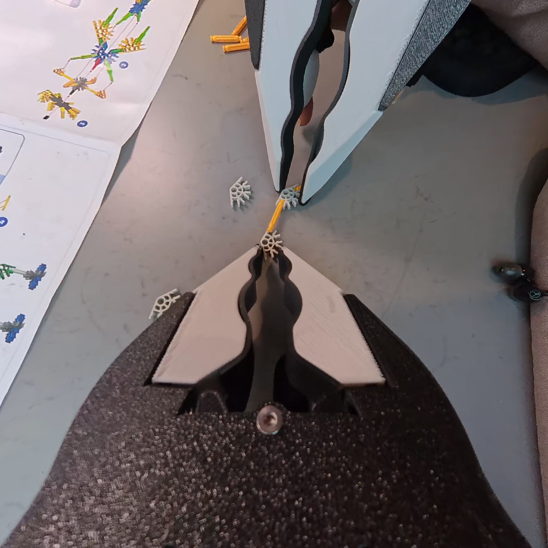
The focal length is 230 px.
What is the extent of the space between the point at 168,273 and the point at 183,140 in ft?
0.331

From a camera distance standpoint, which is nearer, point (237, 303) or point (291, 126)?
point (237, 303)

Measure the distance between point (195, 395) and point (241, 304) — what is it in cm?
3.6

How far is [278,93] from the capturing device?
0.119 metres

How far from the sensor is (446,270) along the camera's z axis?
0.161m

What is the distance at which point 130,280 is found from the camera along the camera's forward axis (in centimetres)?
14.5

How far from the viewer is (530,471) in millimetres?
135

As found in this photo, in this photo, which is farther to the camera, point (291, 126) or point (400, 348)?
point (291, 126)

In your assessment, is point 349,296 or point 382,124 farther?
point 382,124

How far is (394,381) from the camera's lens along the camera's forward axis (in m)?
0.064

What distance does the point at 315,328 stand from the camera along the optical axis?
0.081 m

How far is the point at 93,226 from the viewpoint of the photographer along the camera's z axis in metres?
0.151

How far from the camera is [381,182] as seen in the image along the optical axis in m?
0.174

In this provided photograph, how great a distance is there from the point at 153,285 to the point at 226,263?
4.7cm

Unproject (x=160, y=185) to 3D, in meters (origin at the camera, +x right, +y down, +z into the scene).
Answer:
(-0.079, -0.062, 0.161)

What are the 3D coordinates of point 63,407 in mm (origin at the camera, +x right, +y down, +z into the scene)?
(-116, 74, 126)

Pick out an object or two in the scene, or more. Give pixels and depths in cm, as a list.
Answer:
- table [415, 237]: 16.5 cm
- folded instruction sheet [59, 148]: 16.1 cm
- grey connector [271, 243]: 15.4 cm

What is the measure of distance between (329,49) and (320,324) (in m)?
0.247
